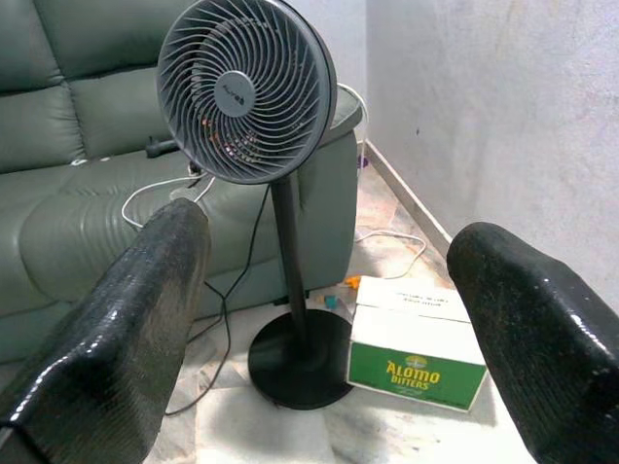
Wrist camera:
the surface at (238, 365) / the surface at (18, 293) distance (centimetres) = 53
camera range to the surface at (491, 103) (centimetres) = 89
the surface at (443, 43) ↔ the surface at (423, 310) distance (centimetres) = 70
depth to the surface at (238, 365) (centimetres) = 101
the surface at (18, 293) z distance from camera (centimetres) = 87
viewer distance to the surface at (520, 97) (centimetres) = 80
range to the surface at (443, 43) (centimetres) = 104
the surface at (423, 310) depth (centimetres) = 87
